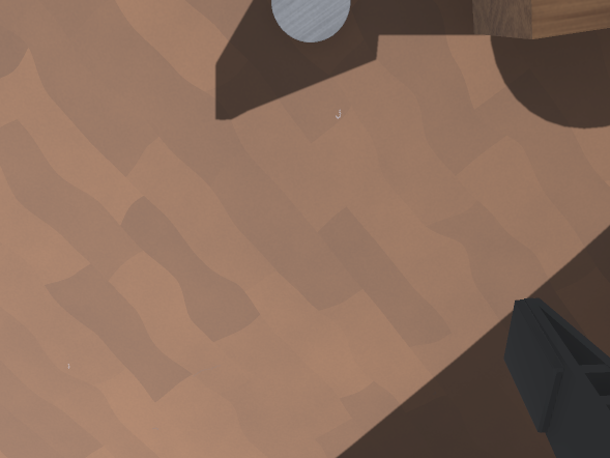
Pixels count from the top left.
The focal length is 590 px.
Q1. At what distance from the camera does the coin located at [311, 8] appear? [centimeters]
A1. 17.1 centimeters

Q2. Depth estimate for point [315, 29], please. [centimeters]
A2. 17.3 centimeters

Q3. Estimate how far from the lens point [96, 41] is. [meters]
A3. 0.178 meters

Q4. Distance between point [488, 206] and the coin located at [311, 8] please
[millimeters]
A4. 83 millimeters

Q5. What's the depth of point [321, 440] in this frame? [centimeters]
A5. 22.4 centimeters

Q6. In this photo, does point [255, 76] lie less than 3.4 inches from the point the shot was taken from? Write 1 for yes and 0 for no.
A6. 0

